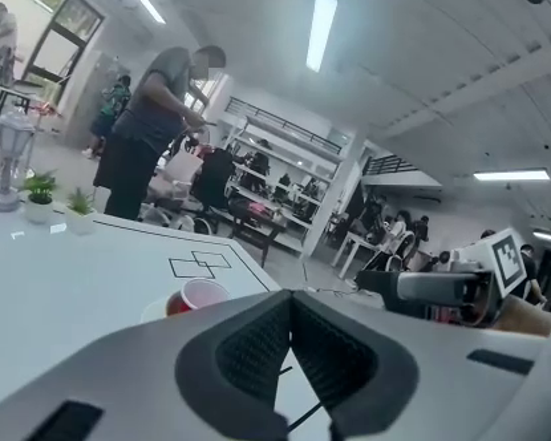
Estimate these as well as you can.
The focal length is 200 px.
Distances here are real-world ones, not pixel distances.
[INFO] d(point (223, 169), point (323, 369)): 9.9 ft
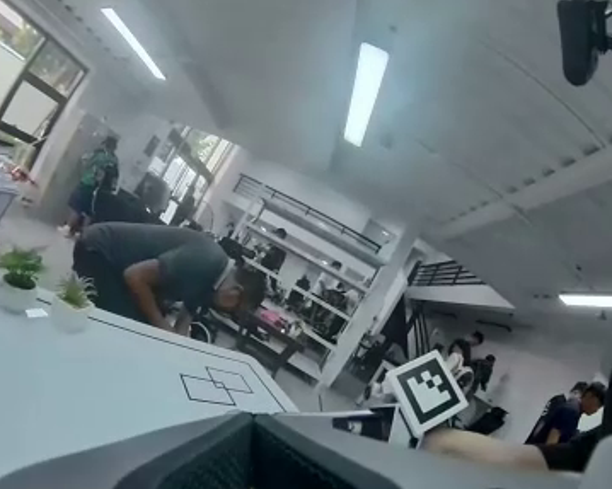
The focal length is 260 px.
[INFO] d(point (452, 450), point (144, 237)): 3.7 ft
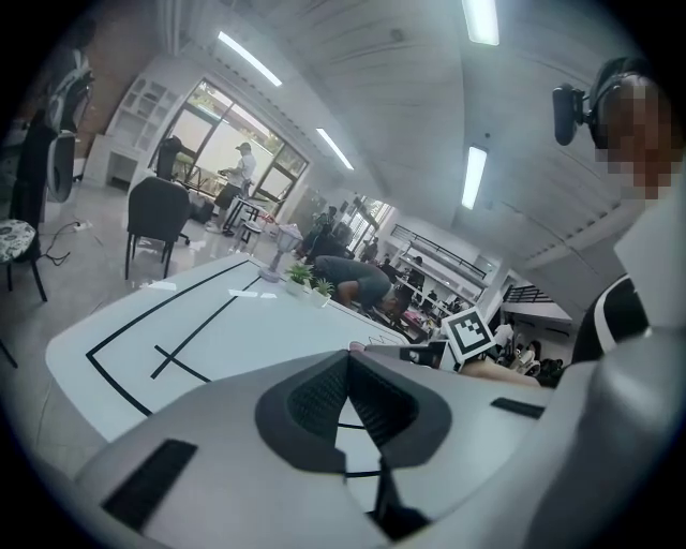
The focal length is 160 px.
[INFO] d(point (307, 303), point (243, 138)): 14.2 ft
